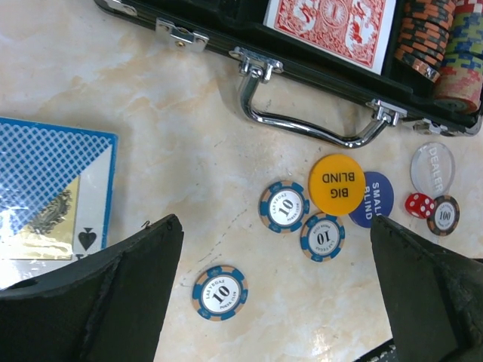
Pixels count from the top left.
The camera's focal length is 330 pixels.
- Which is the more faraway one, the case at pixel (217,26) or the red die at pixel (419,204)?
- the red die
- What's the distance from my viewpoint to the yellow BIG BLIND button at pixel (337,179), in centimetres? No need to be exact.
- 26 centimetres
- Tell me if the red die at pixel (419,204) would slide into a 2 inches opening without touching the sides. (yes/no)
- yes
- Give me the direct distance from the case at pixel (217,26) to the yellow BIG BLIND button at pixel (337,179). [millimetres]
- 139 millimetres
